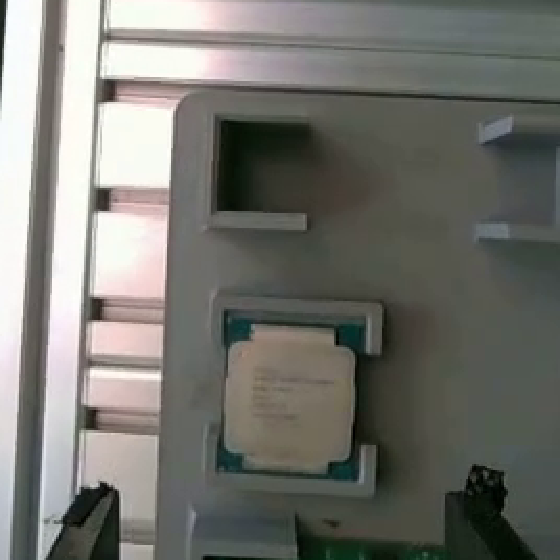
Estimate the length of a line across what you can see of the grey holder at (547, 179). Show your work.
Real span ≈ 3.8 cm
Opposite edges: (546, 243), (549, 118)
Span in the image = √((549 − 546)² + (243 − 118)²) = 125 px
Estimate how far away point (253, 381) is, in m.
0.277
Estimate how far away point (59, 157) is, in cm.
30.4
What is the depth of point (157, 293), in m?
0.301
